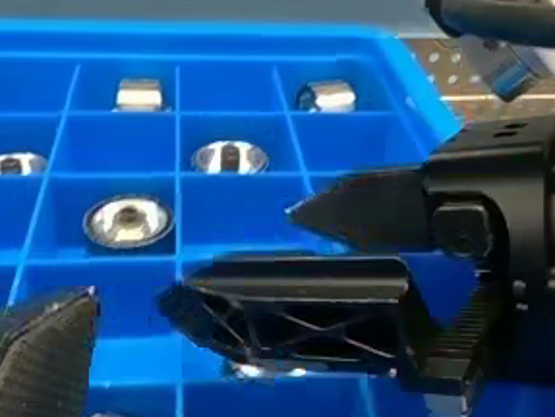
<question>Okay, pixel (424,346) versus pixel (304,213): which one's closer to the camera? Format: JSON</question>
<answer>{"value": "pixel (424,346)"}</answer>
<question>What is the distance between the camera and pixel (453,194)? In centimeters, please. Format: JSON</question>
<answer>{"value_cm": 16.8}</answer>
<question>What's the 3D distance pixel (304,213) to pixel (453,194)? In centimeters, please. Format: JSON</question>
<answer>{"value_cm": 6.3}</answer>
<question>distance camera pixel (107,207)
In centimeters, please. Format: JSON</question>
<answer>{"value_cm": 27.4}</answer>
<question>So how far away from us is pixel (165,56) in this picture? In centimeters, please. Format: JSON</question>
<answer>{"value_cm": 36.2}</answer>
